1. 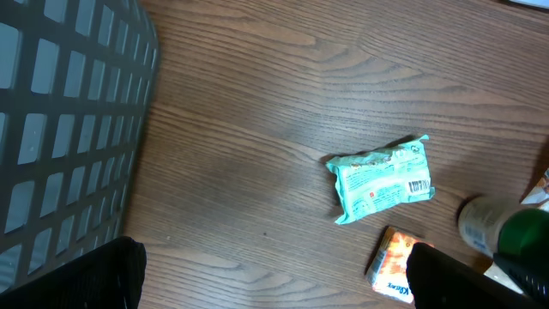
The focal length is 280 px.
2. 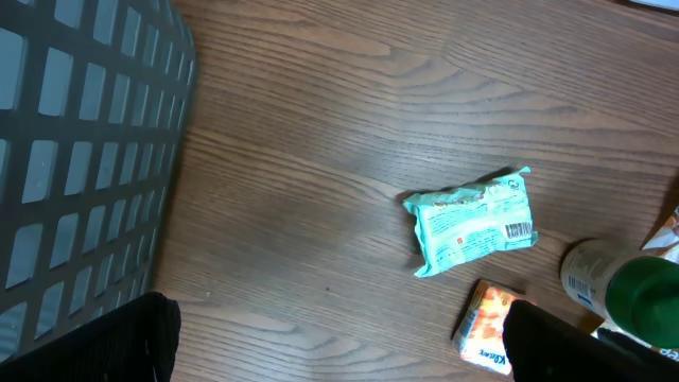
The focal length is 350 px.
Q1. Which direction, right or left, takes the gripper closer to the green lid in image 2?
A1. right

